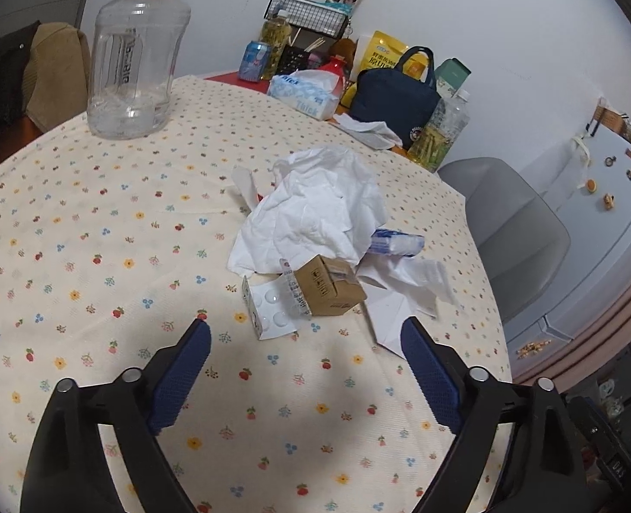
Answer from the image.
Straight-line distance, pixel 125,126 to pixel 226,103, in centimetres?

22.5 centimetres

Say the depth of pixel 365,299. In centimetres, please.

21.1 centimetres

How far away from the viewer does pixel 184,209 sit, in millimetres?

206 millimetres

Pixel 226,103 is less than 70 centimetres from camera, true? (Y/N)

Y

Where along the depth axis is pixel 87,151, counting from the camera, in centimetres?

19.6 centimetres

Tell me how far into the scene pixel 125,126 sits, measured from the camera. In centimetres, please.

22.5 centimetres

